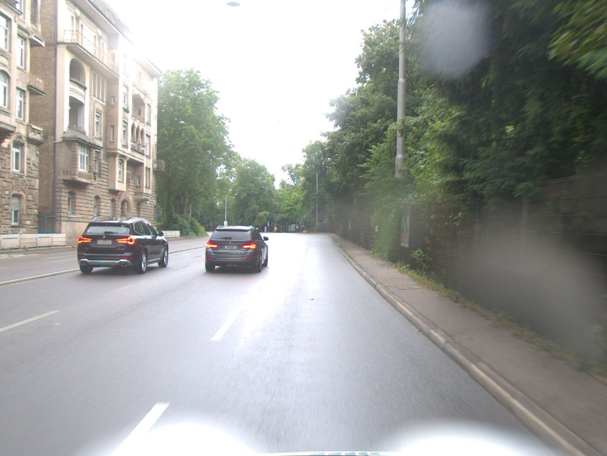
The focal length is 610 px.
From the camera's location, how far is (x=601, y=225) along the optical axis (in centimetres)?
730

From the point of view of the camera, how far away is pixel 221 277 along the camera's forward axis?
58.0 feet

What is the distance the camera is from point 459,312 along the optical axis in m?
9.78

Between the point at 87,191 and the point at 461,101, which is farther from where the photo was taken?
the point at 87,191

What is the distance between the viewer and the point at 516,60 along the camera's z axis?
26.8 ft

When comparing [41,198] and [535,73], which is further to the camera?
[41,198]

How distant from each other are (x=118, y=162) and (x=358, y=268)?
1676 inches

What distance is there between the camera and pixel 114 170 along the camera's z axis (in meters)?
58.2

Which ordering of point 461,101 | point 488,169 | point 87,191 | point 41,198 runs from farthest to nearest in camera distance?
point 87,191 → point 41,198 → point 461,101 → point 488,169

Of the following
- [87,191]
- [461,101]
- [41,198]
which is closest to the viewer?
[461,101]

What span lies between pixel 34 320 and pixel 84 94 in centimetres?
4605

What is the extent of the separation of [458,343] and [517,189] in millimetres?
2508

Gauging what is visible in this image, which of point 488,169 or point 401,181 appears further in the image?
point 401,181

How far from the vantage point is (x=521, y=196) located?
867 centimetres

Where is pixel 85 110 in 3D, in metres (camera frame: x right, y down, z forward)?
(-18.42, -9.48, 52.39)

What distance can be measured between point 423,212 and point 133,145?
50058mm

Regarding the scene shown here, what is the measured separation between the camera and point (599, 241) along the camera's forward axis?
7445 millimetres

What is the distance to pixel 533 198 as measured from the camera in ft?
27.0

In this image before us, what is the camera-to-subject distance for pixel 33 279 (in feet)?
53.7

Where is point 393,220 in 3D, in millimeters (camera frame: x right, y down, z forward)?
(3065, -255, 20809)

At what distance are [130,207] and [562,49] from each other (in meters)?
61.9

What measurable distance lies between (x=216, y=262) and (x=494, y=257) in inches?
410

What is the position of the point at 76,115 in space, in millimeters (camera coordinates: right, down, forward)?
(-19407, -9140, 53008)
